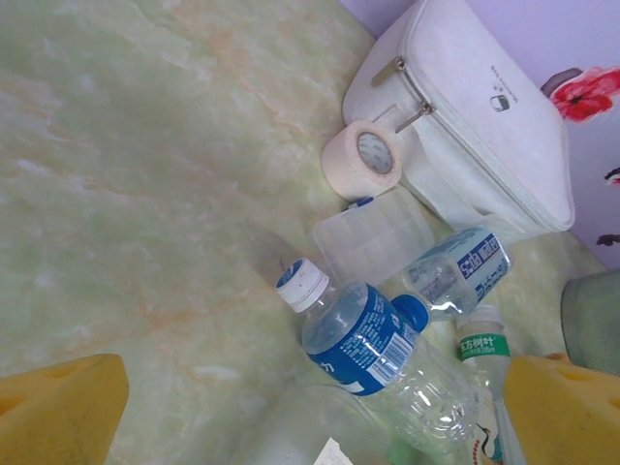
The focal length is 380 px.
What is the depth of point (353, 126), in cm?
32.9
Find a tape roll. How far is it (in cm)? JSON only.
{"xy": [360, 160], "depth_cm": 32.0}
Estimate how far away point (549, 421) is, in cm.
7.6
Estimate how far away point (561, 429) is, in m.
0.07
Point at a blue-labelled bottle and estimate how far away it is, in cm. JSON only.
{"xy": [362, 336], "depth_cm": 22.7}
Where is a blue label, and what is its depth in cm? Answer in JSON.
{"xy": [369, 357], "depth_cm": 22.8}
